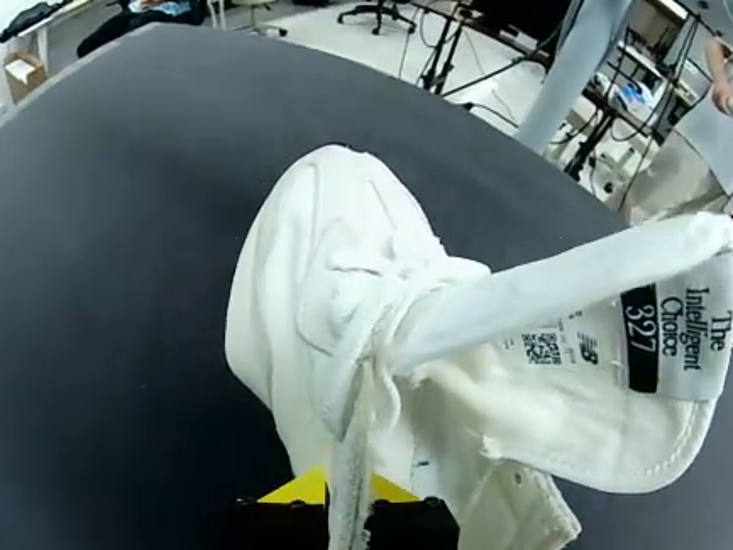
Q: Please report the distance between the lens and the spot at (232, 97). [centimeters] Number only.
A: 39.3
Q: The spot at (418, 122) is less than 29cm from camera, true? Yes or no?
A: no
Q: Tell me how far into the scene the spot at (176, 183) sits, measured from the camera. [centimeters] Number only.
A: 30.5
